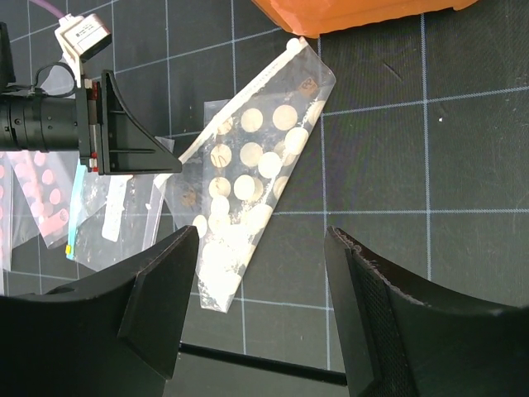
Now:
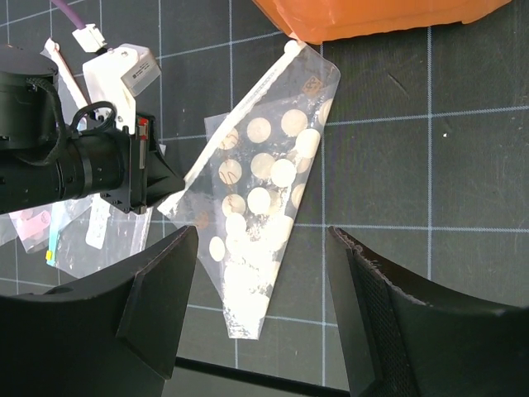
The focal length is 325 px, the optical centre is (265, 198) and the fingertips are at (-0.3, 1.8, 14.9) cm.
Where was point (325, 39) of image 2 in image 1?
[321, 31]
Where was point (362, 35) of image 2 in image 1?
[356, 26]
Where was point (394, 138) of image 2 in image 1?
[391, 125]
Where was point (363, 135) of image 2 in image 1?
[360, 123]
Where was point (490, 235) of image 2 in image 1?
[488, 216]
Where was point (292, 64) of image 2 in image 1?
[292, 61]
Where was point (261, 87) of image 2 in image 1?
[261, 80]
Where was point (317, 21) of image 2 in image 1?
[312, 14]
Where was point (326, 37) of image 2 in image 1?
[322, 30]
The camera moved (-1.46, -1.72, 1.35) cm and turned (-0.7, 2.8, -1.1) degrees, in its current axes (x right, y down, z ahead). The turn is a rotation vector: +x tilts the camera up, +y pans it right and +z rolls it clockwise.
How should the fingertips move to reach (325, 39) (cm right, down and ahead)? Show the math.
Same point in image 1: (321, 31)
Lens distortion: small
With the camera's turn undone = (321, 31) rotated by (0.7, -2.8, 1.1) degrees = (308, 28)
Parallax in x = 308 - 325 = -17 px
Pixels from centre = 308 - 265 = 43 px
Depth = (focal length * move right - pixels from centre * move ahead) / parallax = (325 * (-1.46) - 43 * 1.35) / (-17) = (-474.5 - 58.05) / (-17) = -532.55 / (-17) = 31.3 cm
Right of the camera = (x - centre x) * depth / focal length = (325 - 265) * 31.3 / 325 = 5.8 cm
Down from the camera = (y - centre y) * depth / focal length = (39 - 198) * 31.3 / 325 = -15.3 cm
From the fingertips = (right, down, depth) - fingertips = (5.8, -15.3, 31.3) - (-0.3, 1.8, 14.9) = (6.1, -17.1, 16.4) cm
Between the fingers? no
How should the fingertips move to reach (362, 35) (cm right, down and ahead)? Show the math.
Same point in image 1: (356, 26)
Lens distortion: small
With the camera's turn undone = (356, 26) rotated by (0.7, -2.8, 1.1) degrees = (343, 25)
Parallax in x = 343 - 362 = -19 px
Pixels from centre = 343 - 265 = 78 px
Depth = (focal length * move right - pixels from centre * move ahead) / parallax = (325 * (-1.46) - 78 * 1.35) / (-19) = (-474.5 - 105.3) / (-19) = -579.8 / (-19) = 30.5 cm
Right of the camera ~ 9.2 cm
Down from the camera ~ -15.5 cm
From the fingertips = (right, down, depth) - fingertips = (9.2, -15.5, 30.5) - (-0.3, 1.8, 14.9) = (9.5, -17.3, 15.6) cm
Between the fingers? no
